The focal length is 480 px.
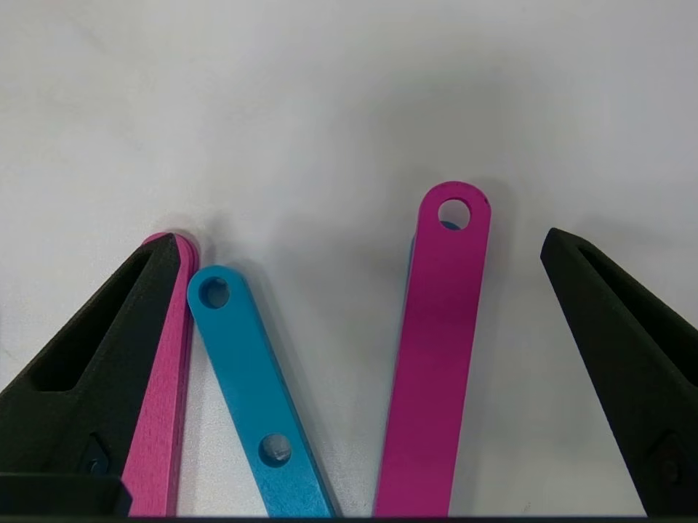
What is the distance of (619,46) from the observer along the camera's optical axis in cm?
14.9

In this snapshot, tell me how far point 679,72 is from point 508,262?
0.252 feet

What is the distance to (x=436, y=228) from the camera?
0.439ft

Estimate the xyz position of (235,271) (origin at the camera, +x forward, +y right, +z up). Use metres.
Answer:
(0.143, -0.035, -0.003)

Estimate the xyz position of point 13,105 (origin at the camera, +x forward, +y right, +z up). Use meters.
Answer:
(0.161, -0.119, 0.055)

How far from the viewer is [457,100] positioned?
15.1cm

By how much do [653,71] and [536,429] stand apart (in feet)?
0.372

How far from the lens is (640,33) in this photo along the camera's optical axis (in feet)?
0.489

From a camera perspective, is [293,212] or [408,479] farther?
[293,212]

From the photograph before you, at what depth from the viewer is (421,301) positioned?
13.3 cm

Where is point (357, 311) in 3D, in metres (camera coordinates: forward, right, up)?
(0.147, 0.002, -0.015)

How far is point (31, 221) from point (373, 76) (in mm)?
125

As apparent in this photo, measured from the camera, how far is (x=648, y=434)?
8.6cm

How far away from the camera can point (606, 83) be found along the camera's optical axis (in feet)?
0.486

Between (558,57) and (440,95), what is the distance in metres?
0.038

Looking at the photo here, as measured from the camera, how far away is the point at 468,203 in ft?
0.439

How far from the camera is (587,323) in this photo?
106mm

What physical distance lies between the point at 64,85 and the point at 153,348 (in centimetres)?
11.2

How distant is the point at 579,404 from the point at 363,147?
0.329 ft

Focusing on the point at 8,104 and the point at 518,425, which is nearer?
the point at 518,425

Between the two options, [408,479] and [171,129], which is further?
[171,129]
